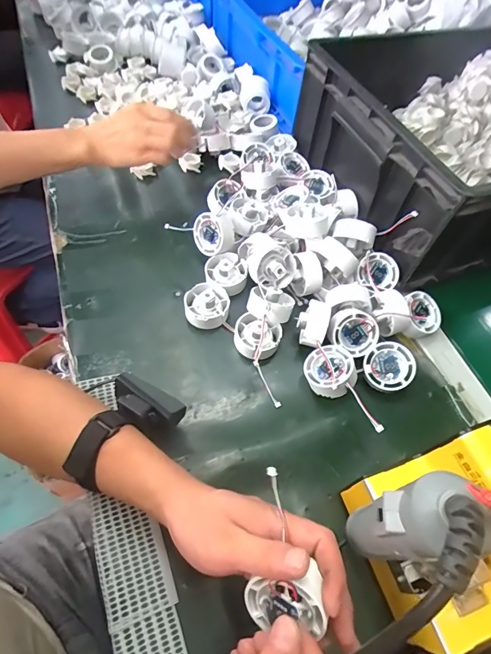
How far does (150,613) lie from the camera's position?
314mm

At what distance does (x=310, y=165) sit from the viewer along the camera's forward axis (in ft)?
1.977

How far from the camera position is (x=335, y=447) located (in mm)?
402

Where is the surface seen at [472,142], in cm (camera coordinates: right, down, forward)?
(35.7, -29.1, 60.1)

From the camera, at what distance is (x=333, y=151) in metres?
0.567

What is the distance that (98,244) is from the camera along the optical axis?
52.8 centimetres

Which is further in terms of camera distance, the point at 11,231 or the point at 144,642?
the point at 11,231

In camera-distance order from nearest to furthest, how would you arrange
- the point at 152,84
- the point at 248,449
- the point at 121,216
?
the point at 248,449 → the point at 121,216 → the point at 152,84

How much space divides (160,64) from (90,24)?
18.8 cm

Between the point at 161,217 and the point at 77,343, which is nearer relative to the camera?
the point at 77,343

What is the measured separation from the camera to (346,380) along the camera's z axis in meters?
0.402

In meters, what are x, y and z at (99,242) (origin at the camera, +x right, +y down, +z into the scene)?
(-0.204, -0.118, 0.531)

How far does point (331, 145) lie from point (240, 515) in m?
0.511

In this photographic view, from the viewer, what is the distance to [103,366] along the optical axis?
1.410 feet

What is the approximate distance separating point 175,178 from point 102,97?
23.0cm

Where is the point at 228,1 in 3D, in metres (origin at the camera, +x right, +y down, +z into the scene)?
(-0.035, -0.654, 0.768)

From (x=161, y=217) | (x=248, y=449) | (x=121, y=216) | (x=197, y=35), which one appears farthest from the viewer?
(x=197, y=35)

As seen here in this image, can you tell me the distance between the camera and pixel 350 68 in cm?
56.8

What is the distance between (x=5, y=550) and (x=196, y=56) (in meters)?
0.892

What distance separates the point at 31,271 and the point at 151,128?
0.568m

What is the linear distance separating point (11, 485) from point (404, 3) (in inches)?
56.45

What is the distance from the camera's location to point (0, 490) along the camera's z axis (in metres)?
1.025

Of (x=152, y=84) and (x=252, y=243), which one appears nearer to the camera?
(x=252, y=243)
